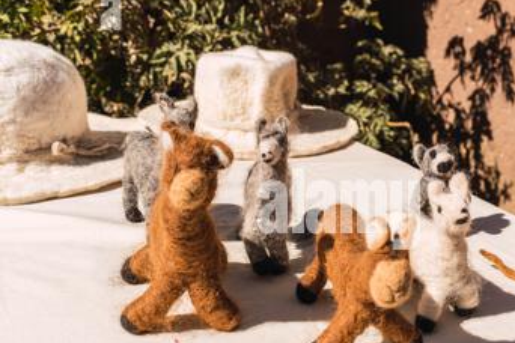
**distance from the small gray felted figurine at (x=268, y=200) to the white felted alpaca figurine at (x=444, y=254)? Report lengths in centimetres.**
21.6 centimetres.

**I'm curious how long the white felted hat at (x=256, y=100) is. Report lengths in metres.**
0.325 metres.

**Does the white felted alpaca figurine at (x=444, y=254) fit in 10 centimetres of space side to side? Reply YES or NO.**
YES.

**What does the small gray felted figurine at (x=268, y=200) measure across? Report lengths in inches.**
2.1 inches.

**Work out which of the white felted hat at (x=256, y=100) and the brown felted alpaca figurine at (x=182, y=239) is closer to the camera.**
The brown felted alpaca figurine.

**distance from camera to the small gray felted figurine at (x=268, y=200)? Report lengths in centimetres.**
109.2 centimetres.

